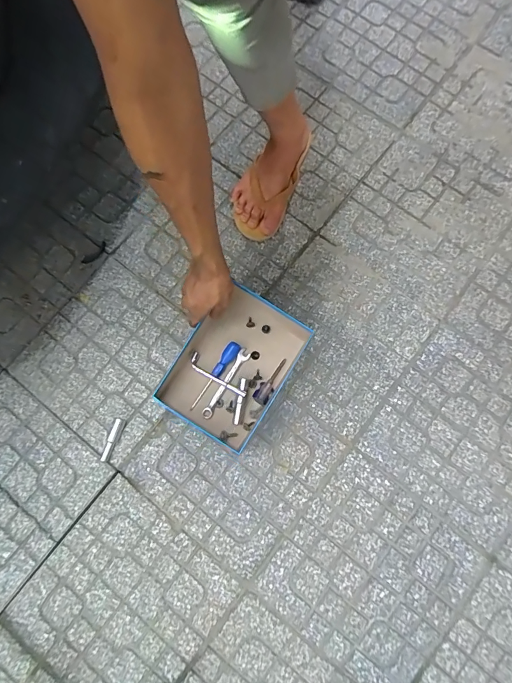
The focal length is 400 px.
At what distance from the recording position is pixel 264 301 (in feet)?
2.380

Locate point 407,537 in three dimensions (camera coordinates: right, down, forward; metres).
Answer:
(0.261, 0.338, 0.685)

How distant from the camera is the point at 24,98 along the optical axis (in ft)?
1.524

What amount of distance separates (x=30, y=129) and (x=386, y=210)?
2.091 ft

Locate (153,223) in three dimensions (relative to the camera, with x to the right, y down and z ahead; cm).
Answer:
(-21.0, -24.1, 81.0)

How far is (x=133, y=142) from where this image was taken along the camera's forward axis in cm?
36.4

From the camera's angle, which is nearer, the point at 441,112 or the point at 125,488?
the point at 125,488

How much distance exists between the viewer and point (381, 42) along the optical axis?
0.896 m

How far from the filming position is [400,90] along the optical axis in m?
0.872

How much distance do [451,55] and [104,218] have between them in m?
0.841

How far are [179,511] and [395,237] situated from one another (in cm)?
66.7

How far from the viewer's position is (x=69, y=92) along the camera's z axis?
0.524 metres

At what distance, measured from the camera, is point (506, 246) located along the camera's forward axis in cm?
79.4

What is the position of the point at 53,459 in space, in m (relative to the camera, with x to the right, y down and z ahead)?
(-0.363, 0.210, 0.710)

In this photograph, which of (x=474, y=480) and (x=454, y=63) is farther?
(x=454, y=63)

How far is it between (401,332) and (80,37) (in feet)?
2.233

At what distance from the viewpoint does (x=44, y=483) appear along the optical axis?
0.702 m

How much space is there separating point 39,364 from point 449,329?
78.6cm

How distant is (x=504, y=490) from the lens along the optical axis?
0.697 m

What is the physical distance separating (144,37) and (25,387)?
65.2 centimetres

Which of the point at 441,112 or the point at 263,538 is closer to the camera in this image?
the point at 263,538
